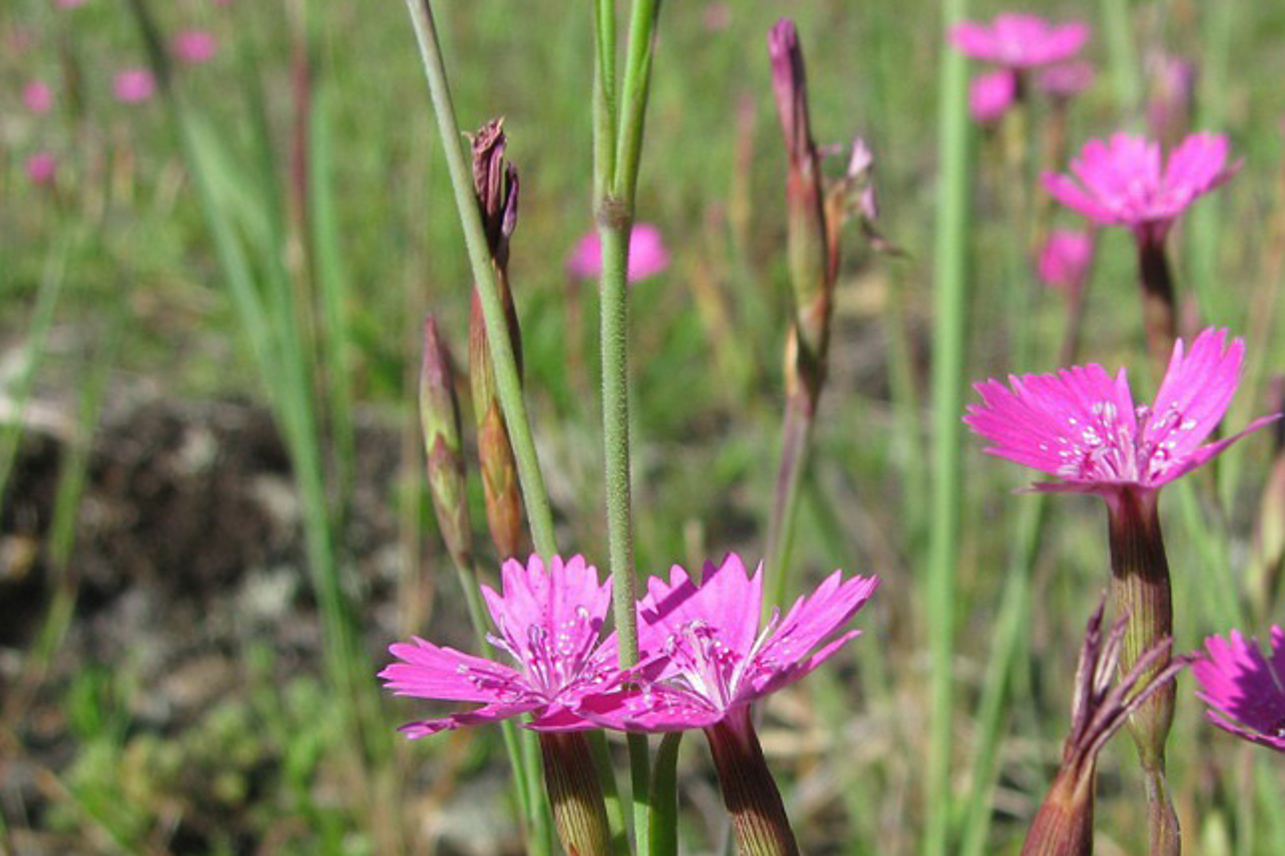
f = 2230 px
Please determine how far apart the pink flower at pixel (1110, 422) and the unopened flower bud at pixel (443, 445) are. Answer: Approximately 4 cm
